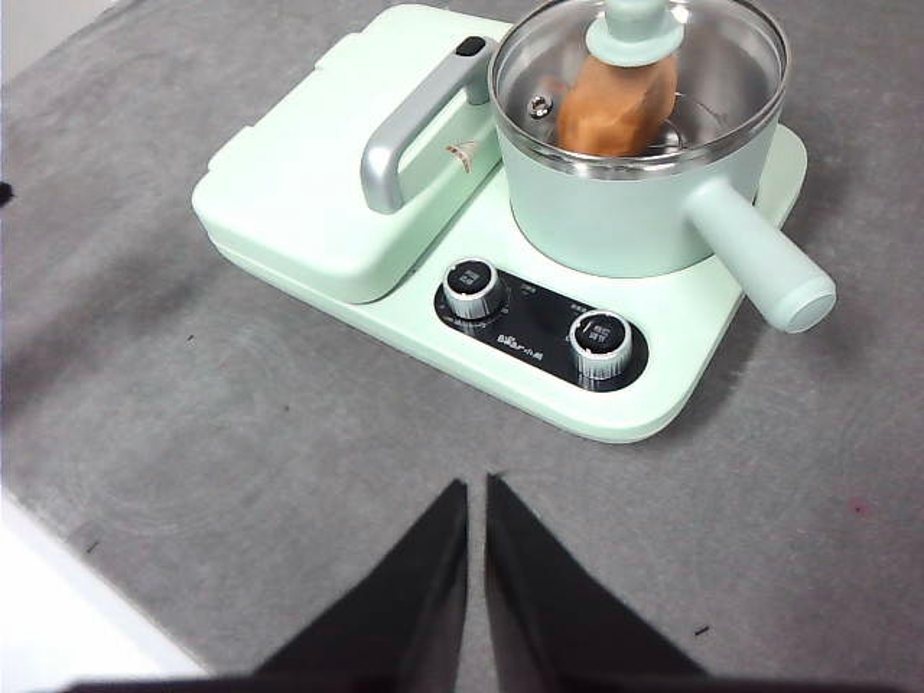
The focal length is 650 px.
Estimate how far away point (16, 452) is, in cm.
46.1
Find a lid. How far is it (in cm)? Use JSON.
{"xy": [732, 54], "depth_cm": 36.4}
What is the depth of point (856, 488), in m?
0.35
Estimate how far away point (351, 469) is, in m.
0.41
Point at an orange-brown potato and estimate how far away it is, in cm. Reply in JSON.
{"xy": [614, 111], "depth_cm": 36.0}
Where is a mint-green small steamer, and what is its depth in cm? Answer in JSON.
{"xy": [646, 215], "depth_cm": 34.1}
